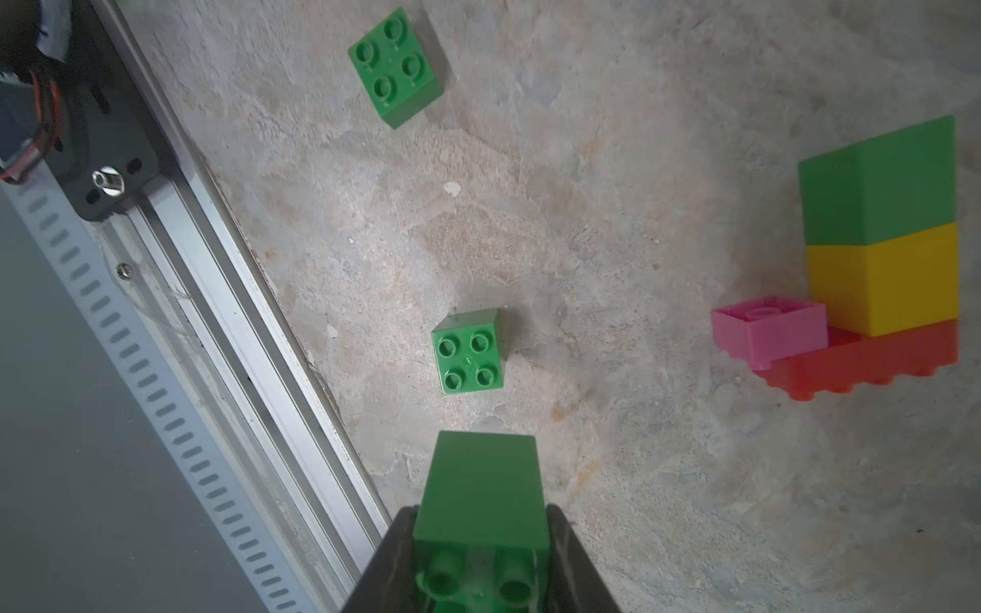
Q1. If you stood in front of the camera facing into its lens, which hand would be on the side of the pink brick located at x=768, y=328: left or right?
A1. Left

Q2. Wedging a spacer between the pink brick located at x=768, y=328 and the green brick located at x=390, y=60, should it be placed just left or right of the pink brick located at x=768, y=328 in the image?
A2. Left

